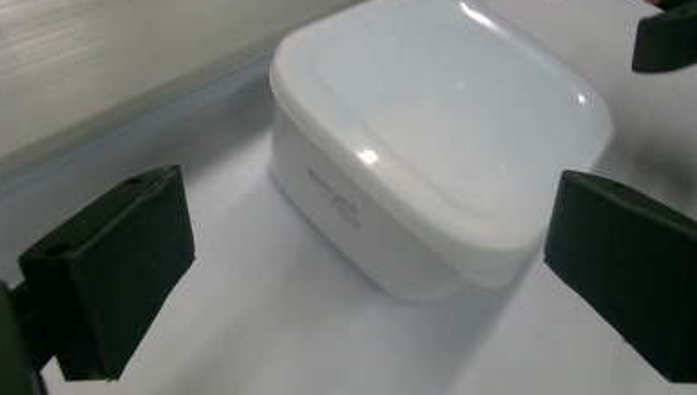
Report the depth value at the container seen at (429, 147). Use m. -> 0.139
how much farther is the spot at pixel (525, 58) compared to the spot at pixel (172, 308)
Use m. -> 0.029
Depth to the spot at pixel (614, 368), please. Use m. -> 0.179
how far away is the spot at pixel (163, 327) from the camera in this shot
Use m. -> 0.142
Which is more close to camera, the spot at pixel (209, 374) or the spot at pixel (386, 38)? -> spot at pixel (209, 374)
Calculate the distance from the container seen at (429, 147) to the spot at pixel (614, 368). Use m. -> 0.138
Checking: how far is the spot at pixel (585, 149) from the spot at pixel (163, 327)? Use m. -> 0.174
